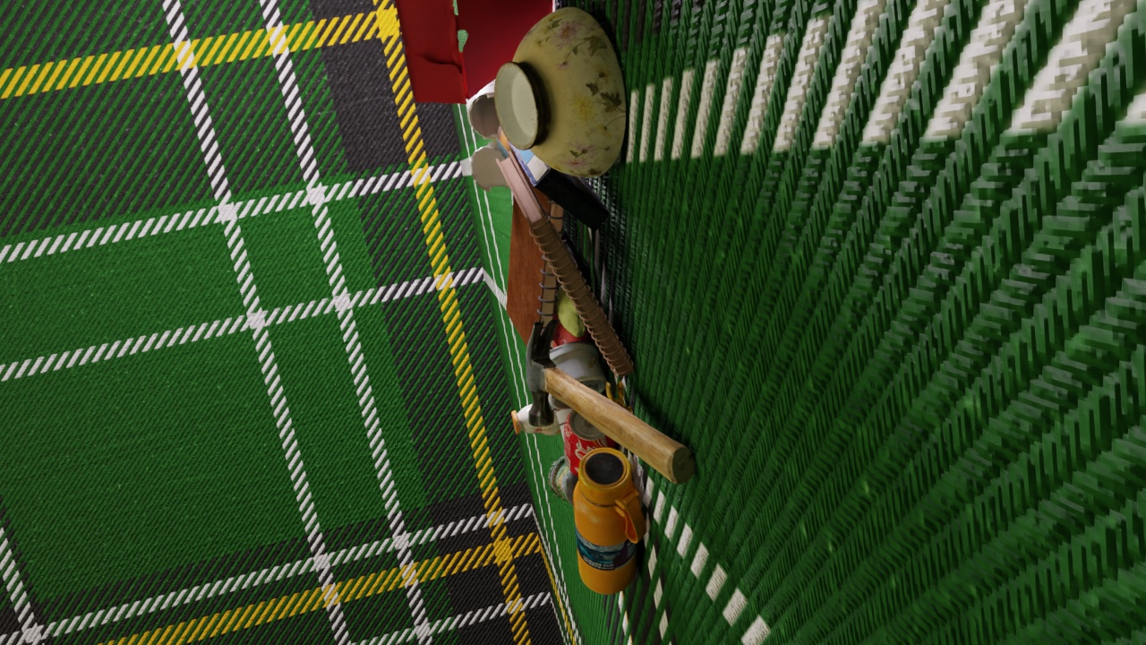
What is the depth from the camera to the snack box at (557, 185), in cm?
82.4
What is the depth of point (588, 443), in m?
0.994
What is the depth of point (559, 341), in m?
1.130
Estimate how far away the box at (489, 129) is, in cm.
110.6
